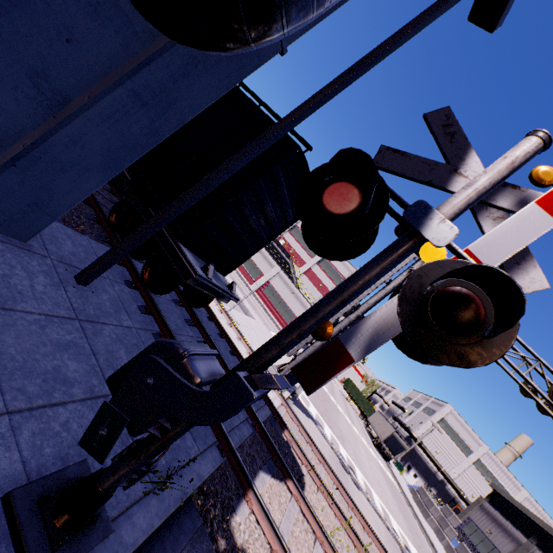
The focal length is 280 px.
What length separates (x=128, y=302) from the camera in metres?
5.66

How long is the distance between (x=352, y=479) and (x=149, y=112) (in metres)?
16.8

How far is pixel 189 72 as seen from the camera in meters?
3.75

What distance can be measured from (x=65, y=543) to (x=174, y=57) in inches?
198

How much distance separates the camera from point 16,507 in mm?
2014

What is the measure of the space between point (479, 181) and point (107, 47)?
4.21m

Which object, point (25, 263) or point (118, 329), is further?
point (118, 329)

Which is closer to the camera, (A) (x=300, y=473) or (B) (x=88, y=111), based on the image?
(B) (x=88, y=111)

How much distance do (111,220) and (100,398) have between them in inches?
202

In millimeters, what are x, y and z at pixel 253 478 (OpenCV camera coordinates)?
(-448, 3945, 5406)

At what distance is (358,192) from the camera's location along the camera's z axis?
2287 mm

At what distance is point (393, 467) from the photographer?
40.6 meters

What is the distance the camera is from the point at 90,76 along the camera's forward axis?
3.32 m

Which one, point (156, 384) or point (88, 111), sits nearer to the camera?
point (156, 384)

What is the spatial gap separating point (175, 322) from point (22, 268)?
12.0 feet

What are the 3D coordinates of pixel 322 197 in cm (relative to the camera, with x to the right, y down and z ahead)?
(39, -67, 233)

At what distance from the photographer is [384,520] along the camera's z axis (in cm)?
1362

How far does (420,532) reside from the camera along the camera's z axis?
70.8ft

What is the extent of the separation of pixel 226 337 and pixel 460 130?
28.6ft

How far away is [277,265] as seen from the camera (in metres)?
39.6

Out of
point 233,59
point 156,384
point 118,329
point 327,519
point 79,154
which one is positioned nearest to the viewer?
point 156,384

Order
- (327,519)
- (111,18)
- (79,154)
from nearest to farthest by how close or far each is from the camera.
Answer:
(111,18), (79,154), (327,519)

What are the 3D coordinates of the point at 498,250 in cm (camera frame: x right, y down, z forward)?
(176, -21, 219)
